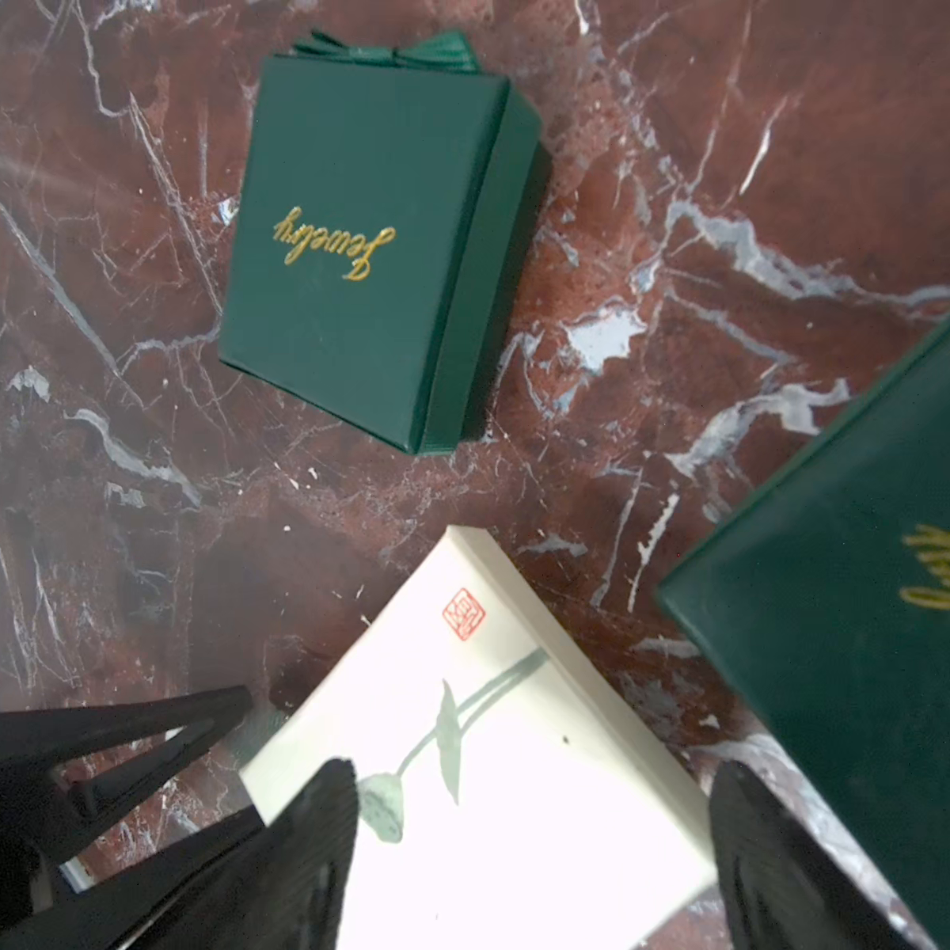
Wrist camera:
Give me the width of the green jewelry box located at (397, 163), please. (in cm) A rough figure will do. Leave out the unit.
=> 9
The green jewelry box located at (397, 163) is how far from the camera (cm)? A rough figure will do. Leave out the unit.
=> 13
